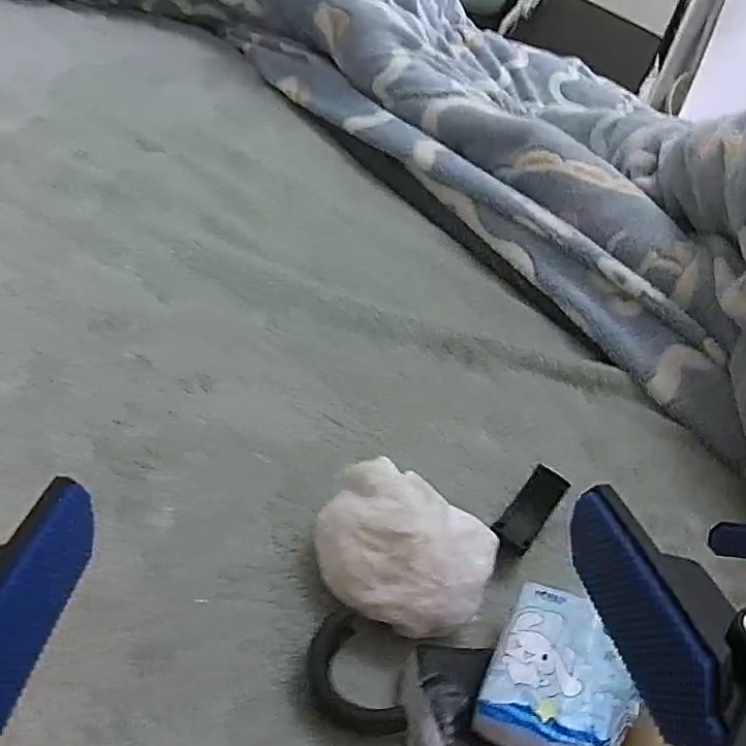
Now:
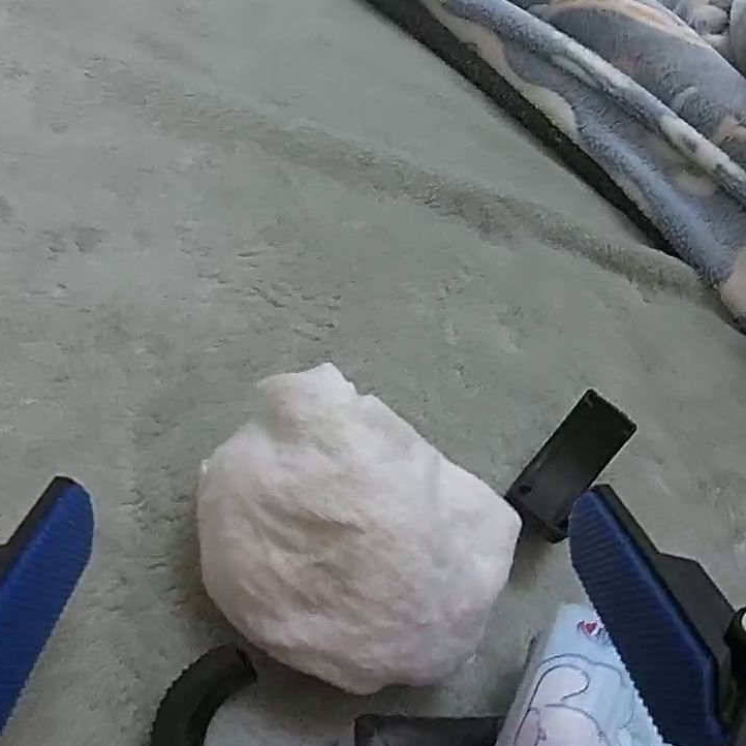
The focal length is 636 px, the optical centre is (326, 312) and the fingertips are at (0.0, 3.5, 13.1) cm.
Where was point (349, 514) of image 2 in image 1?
[407, 528]
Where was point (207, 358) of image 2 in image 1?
[301, 459]
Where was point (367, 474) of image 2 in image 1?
[414, 509]
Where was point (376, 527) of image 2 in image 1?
[421, 534]
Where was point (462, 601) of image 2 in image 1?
[468, 578]
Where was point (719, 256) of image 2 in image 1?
[645, 361]
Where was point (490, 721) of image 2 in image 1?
[491, 648]
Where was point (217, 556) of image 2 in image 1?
[333, 559]
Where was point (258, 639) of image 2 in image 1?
[359, 603]
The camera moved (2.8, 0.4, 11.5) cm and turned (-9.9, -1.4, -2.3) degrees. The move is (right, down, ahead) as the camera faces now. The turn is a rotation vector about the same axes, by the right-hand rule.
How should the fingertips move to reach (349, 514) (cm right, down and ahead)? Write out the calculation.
Same point in image 1: (407, 528)
Lens distortion: too large to triangulate
Depth by eye ≈ 11.5 cm
Right of the camera = (x − centre x) × depth / focal length = (349 − 326) × 11.5 / 636 = 0.4 cm
Down from the camera = (y − centre y) × depth / focal length = (514 − 312) × 11.5 / 636 = 3.7 cm
From the fingertips = (right, down, depth) − fingertips = (0.4, 3.7, 11.5) − (0.0, 3.5, 13.1) = (0.4, 0.2, -1.6) cm
Would closing now pinch that exact spot? yes
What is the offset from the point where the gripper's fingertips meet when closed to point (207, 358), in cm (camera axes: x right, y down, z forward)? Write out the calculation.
Same point in image 1: (301, 459)
Lens distortion: small
Corrected for the turn = (301, 459) rotated by (9.9, 1.4, 2.3) degrees = (313, 346)
Shift in x = 313 − 207 = 106 px
Pixels from centre = 313 − 326 = -13 px
Depth = (focal length × move right − pixels from centre × move ahead) / shift = (636 × 2.8 − (-13) × 11.5) / 106 = (1780.8 − (-149.5)) / 106 = 1930.3 / 106 = 18.2 cm
Right of the camera = (x − centre x) × depth / focal length = (207 − 326) × 18.2 / 636 = -3.4 cm
Down from the camera = (y − centre y) × depth / focal length = (358 − 312) × 18.2 / 636 = 1.3 cm
From the fingertips = (right, down, depth) − fingertips = (-3.4, 1.3, 18.2) − (0.0, 3.5, 13.1) = (-3.4, -2.2, 5.1) cm
Would closing now pinch that exact spot? no
